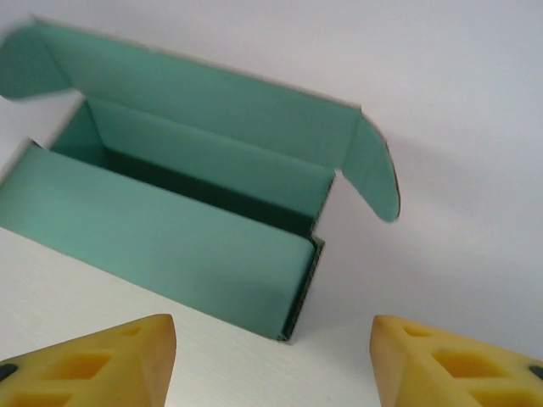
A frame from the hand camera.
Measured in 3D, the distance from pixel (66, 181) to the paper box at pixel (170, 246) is 2 inches.
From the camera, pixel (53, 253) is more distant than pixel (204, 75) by 4 inches.
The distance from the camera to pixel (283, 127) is 6 inches.
